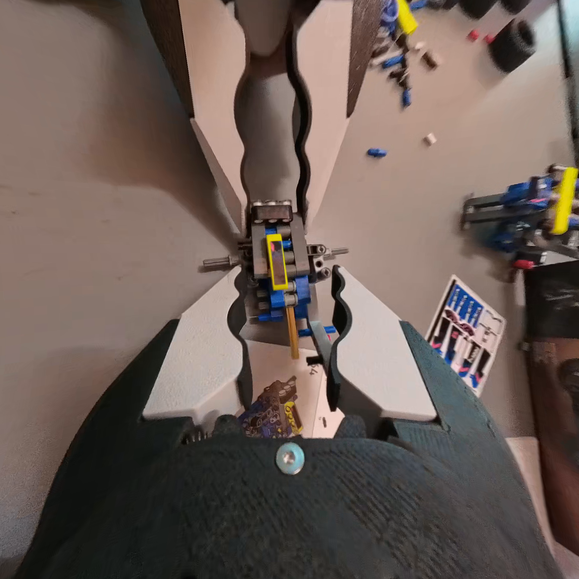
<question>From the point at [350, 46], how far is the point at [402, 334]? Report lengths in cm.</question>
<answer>It's about 12.8 centimetres.</answer>
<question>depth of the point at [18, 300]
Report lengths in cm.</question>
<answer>That's 13.2 centimetres.</answer>
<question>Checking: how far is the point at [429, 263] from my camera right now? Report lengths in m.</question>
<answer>Approximately 0.222 metres.</answer>
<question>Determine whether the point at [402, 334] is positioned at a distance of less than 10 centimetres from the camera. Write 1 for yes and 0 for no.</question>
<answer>1</answer>
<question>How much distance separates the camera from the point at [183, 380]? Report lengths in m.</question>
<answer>That's 0.069 metres.</answer>
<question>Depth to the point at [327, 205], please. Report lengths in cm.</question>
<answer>That's 19.6 centimetres.</answer>
